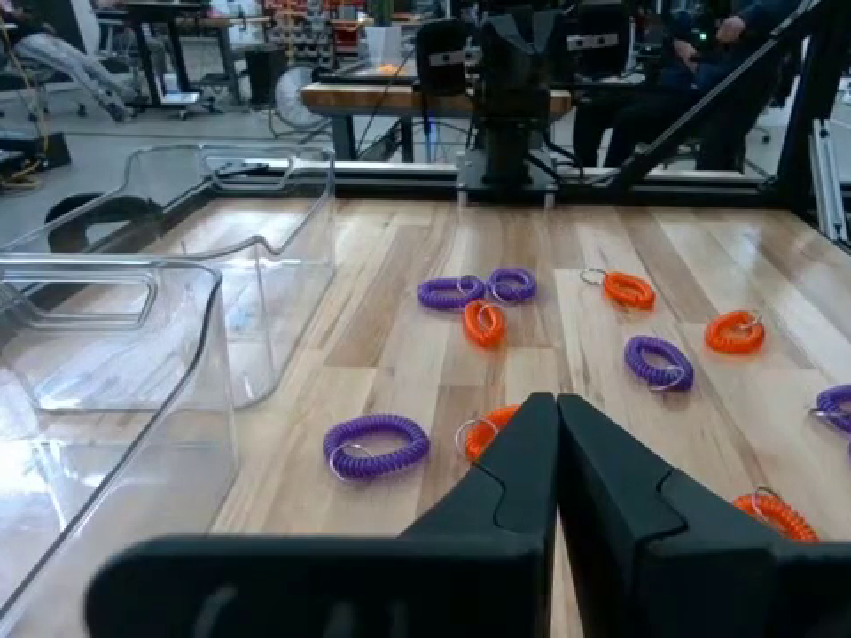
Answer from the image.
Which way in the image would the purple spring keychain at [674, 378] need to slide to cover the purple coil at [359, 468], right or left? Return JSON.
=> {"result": "left"}
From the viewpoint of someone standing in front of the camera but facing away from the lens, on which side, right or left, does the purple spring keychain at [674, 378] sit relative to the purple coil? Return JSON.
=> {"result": "right"}
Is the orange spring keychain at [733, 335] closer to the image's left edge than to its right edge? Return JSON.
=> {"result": "no"}
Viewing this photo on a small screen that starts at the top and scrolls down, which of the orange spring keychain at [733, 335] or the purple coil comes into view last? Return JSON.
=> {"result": "the purple coil"}
